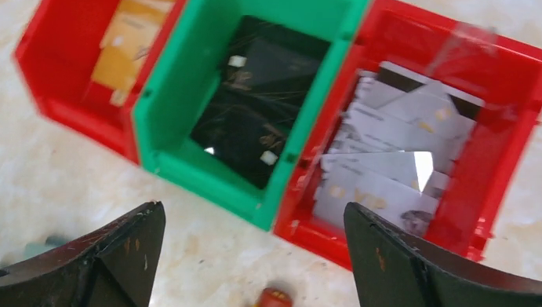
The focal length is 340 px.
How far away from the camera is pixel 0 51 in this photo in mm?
361

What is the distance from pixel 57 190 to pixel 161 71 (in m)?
0.184

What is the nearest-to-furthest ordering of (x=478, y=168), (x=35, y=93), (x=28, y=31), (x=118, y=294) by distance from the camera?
(x=118, y=294) < (x=478, y=168) < (x=28, y=31) < (x=35, y=93)

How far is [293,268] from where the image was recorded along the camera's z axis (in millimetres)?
288

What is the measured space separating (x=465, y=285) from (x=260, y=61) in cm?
26.6

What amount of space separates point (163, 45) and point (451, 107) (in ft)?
0.771

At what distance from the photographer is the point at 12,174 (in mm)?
338

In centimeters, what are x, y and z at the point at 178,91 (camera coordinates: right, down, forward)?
(-7.4, -4.9, 26.9)

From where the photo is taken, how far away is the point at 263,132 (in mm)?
297

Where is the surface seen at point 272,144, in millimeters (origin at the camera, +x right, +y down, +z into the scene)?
(1, -7, 294)

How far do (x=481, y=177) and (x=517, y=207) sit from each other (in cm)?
7.7

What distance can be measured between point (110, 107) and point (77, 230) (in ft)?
0.407

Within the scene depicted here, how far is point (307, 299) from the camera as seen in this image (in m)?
0.283

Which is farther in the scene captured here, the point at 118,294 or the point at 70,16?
the point at 70,16

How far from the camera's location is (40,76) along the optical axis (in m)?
0.287

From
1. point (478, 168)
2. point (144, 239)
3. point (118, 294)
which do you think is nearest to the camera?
point (118, 294)

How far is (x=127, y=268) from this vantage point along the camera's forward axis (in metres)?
0.105

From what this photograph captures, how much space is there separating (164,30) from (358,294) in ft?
0.733

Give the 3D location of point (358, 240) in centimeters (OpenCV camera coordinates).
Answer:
(3.3, 3.3, 12.8)

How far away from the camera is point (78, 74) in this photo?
1.053ft

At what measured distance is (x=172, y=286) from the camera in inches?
11.79

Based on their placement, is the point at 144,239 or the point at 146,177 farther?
the point at 146,177
